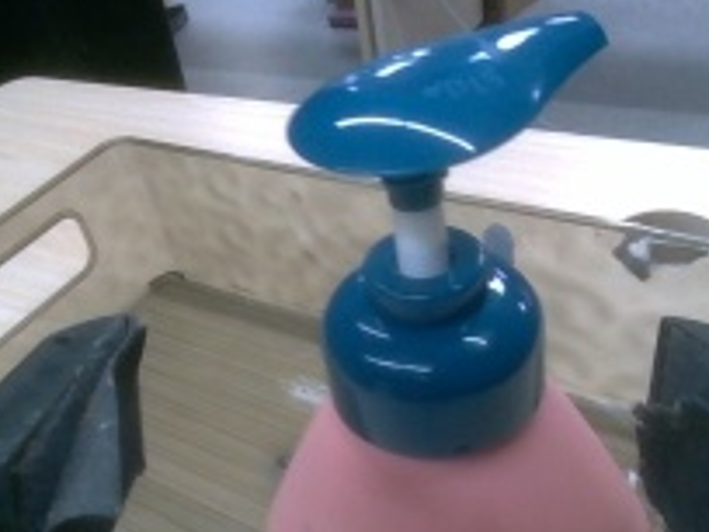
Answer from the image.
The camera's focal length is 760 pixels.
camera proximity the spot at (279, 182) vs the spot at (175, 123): The spot at (279, 182).
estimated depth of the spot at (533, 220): 25 cm.
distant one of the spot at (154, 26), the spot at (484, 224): The spot at (154, 26).
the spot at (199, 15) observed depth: 269 cm.
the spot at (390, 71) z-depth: 10 cm.
